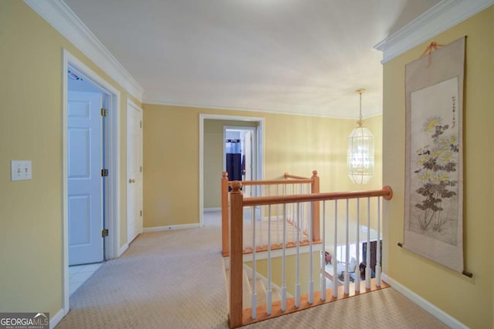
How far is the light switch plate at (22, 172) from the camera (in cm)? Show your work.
Endpoints: (10, 170), (31, 170)
Physical span ≈ 12.1 cm
Apparent span = 31 − 10 = 21 px
Focal length ≈ 190 px
Distance from the camera = focal length × physical span / apparent span = 190 × 12.1 / 21 = 109.5 cm
